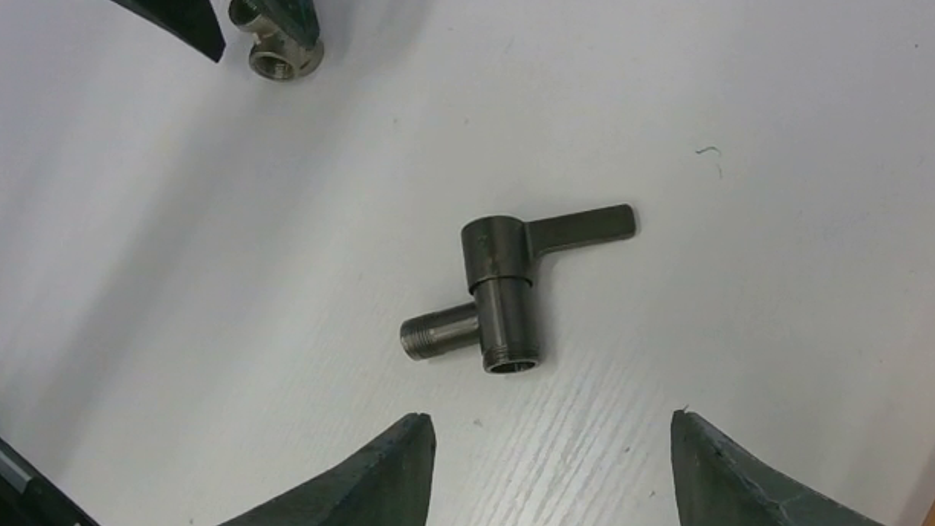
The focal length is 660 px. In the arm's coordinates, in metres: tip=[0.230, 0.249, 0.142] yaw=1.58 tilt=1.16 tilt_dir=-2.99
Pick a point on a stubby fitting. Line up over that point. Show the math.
Stubby fitting: at (504, 242)
Spot straight below the gripper: (654, 468)
Offset right in the picture ≈ -0.055 m
Offset up in the picture ≈ 0.097 m
Picture right, in the arm's axes = (cos(yaw), sin(yaw)) = (cos(1.58), sin(1.58)) = (-0.009, 1.000)
Picture up, in the arm's axes = (-sin(yaw), cos(yaw)) = (-1.000, -0.009)
Move = offset right × picture right + offset up × picture up = -0.055 × (-0.009, 1.000) + 0.097 × (-1.000, -0.009) = (-0.097, -0.056) m
New position = tip + move = (0.230, 0.249) + (-0.097, -0.056) = (0.133, 0.193) m
Distance to move = √((-0.097)² + (-0.056)²) = 0.112 m
Lined up before the move (within 0.02 m)? 0.112 ≥ 0.02, so no
